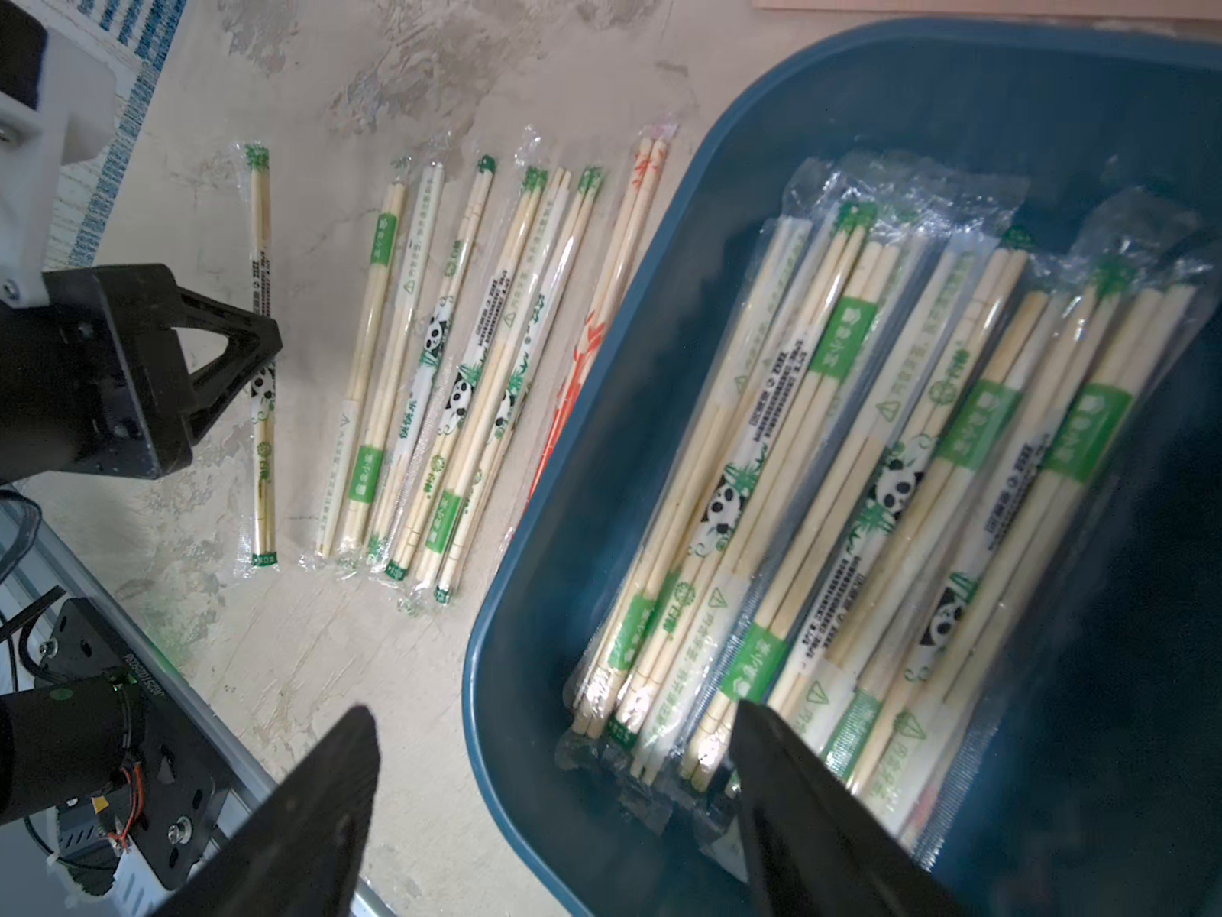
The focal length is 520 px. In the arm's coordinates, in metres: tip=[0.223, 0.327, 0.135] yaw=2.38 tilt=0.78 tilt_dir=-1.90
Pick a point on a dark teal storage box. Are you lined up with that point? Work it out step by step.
Dark teal storage box: pixel (1134, 794)
Where the gripper would land if it went straight down: (665, 668)
Offset right in the image: about 0.116 m
Offset up in the image: about -0.017 m
Image right, in the arm's axes = (cos(yaw), sin(yaw)) = (cos(2.38), sin(2.38)) = (-0.724, 0.690)
Image up, in the arm's axes = (-sin(yaw), cos(yaw)) = (-0.690, -0.724)
Move = offset right * image right + offset up * image up = 0.116 * (-0.724, 0.690) + (-0.017) * (-0.690, -0.724) = (-0.072, 0.092) m
New position = tip + move = (0.223, 0.327) + (-0.072, 0.092) = (0.151, 0.419) m
Length of the move = sqrt((-0.072)^2 + 0.092^2) = 0.117 m
Lined up (within 0.02 m)? 0.117 >= 0.02, so no
